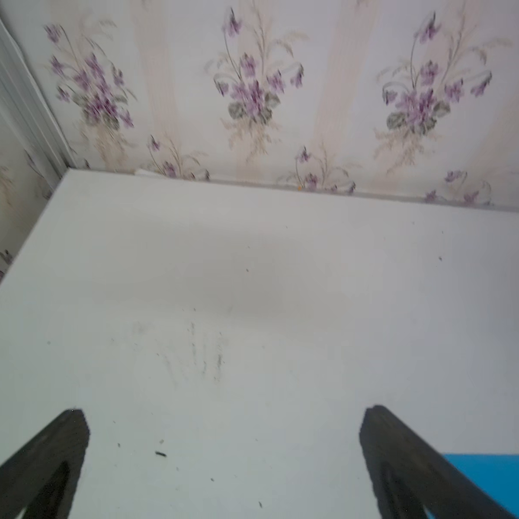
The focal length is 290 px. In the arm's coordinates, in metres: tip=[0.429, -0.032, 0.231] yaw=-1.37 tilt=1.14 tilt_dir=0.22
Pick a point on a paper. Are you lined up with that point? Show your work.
Paper: at (507, 485)
Where the gripper would land if lowered vertically: (234, 471)
Error right in the image: about 0.239 m
Error up in the image: about -0.010 m
Image right, in the arm's axes = (cos(yaw), sin(yaw)) = (cos(-1.37), sin(-1.37)) = (0.199, -0.980)
Image up, in the arm's axes = (-sin(yaw), cos(yaw)) = (0.980, 0.199)
Move = error right * image right + error up * image up = 0.239 * (0.199, -0.980) + (-0.010) * (0.980, 0.199) = (0.038, -0.236) m
New position = tip + move = (0.429, -0.032) + (0.038, -0.236) = (0.467, -0.268) m
Distance to move = sqrt(0.038^2 + (-0.236)^2) = 0.239 m
Lined up (within 0.02 m)? 0.239 >= 0.02, so no
